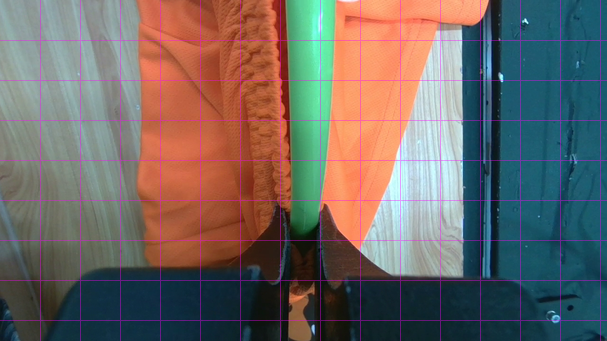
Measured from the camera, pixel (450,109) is 248 mm away.
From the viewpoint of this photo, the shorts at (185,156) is 216 mm away.
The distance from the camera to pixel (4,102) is 216 mm.
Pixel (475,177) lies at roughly 263 mm from the camera.
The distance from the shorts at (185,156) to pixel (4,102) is 134 mm.
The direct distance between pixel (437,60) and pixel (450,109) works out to 40 mm.
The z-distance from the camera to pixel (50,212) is 234 mm.
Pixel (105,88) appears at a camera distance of 221 mm.
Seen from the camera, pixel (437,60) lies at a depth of 240 mm.
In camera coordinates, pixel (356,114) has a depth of 240 mm.
